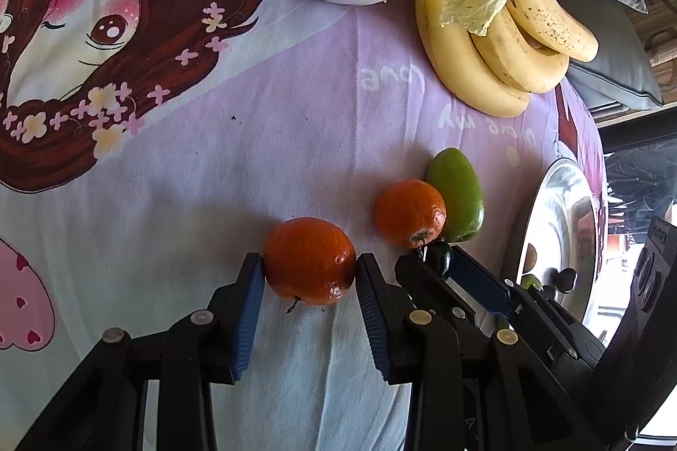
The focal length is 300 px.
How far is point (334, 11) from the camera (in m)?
0.167
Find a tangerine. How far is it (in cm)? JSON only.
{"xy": [410, 214], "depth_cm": 14.0}
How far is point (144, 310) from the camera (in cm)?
11.4
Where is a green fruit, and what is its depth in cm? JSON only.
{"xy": [450, 172], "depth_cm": 16.0}
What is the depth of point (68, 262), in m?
0.102
